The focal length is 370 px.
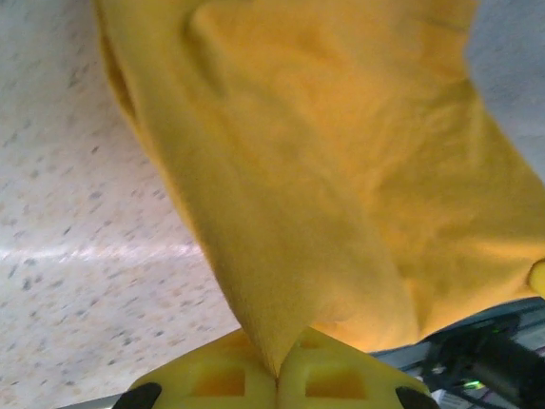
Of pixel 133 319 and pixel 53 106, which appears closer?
pixel 53 106

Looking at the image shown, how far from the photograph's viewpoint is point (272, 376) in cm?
6.6

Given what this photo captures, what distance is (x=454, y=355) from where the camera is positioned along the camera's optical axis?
410 millimetres

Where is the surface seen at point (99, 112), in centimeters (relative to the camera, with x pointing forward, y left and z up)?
(15.4, 7.2, 3.8)

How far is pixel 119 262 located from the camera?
0.18 meters

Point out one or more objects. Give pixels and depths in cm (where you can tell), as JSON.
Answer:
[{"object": "yellow tee", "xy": [329, 172]}, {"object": "speckled table", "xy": [54, 221], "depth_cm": 15.6}]

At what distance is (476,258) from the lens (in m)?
0.20

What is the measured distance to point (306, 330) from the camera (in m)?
0.09

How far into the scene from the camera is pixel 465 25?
24.1cm

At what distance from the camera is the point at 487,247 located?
0.649ft

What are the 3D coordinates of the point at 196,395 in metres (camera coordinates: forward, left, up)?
(0.068, 0.014, -0.035)

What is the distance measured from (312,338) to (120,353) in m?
0.15

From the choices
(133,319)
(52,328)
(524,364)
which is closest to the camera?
(52,328)

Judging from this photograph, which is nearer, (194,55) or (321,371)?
(321,371)

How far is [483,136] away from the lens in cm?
23.3

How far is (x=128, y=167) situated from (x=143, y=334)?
9.0cm

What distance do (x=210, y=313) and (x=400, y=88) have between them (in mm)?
177
